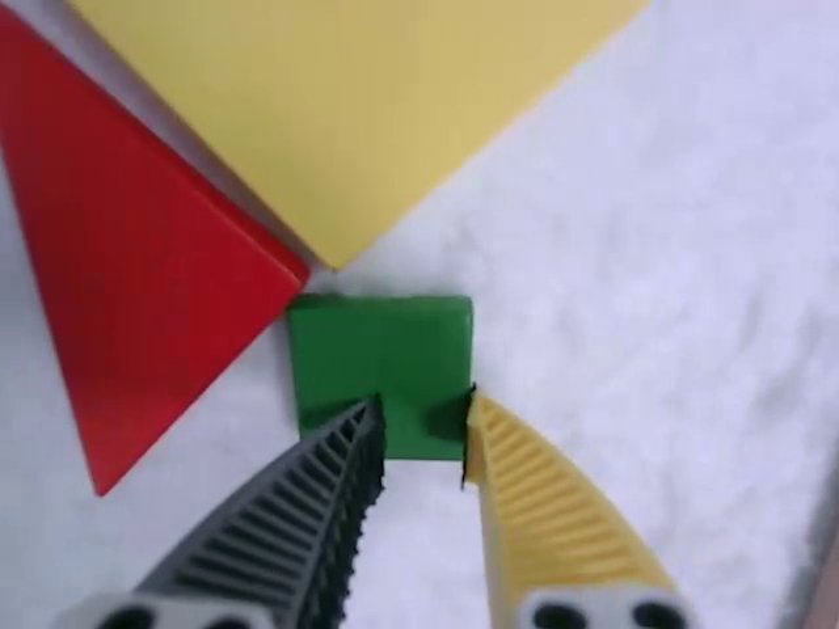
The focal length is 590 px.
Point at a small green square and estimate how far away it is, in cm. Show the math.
Position in the image: (380, 354)
Edges: (293, 375), (471, 378)
Size in pixels = sqrt((471 - 293)^2 + (378 - 375)^2) = 178 px
True size ≈ 3.6 cm
Distance = focal length * true size / size in pixels = 590 * 3.6 / 178 = 11.9 cm
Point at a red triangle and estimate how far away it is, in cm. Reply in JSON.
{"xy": [131, 288], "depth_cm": 11.4}
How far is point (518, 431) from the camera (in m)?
0.112
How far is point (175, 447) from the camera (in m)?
0.132
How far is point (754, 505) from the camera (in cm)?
13.5
